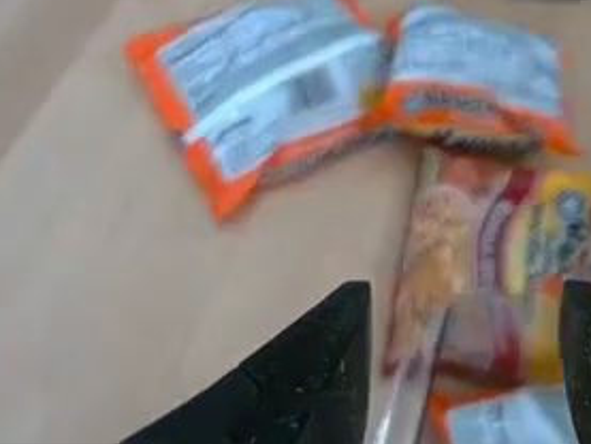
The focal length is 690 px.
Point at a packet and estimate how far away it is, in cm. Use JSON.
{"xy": [261, 75], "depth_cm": 40.6}
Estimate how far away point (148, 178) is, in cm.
39.7
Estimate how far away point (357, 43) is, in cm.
42.3
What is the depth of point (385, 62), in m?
0.429
